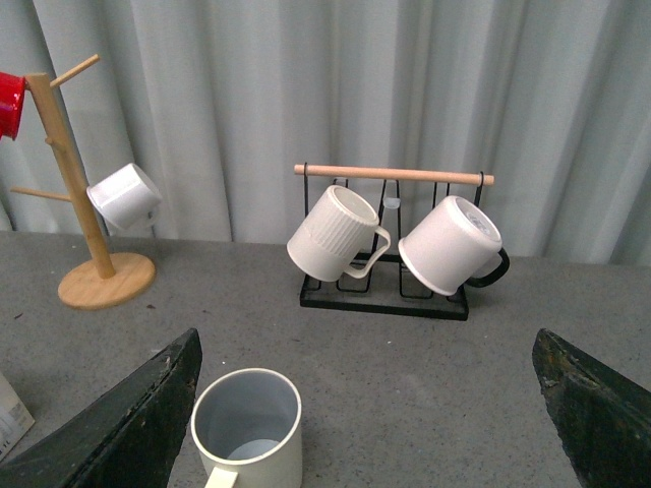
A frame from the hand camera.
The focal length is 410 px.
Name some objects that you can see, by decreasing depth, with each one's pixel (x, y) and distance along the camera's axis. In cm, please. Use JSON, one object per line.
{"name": "gray curtain", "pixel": [219, 103], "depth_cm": 59.4}
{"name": "wooden mug tree", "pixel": [107, 280], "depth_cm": 58.9}
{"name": "black metal dish rack", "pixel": [390, 288], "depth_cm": 58.4}
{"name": "white mug", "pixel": [127, 196], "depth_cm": 52.3}
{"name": "white mug", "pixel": [324, 245], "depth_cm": 48.0}
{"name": "white mug", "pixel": [456, 240], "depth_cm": 44.7}
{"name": "red mug", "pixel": [12, 87], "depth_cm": 42.1}
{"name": "white box", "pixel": [15, 419], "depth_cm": 38.0}
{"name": "white mug", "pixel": [246, 424], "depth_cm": 36.5}

